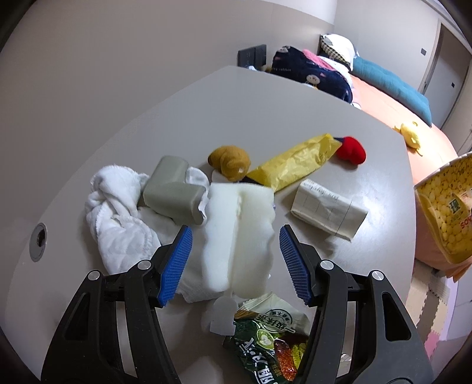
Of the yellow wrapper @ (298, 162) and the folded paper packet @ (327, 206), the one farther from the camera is the yellow wrapper.
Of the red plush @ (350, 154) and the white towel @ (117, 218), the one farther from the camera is the red plush.
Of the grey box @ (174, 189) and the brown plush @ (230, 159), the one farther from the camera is the brown plush.
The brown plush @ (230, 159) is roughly 4.2 cm across.
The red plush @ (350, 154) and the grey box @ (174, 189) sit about 22.4 cm from each other.
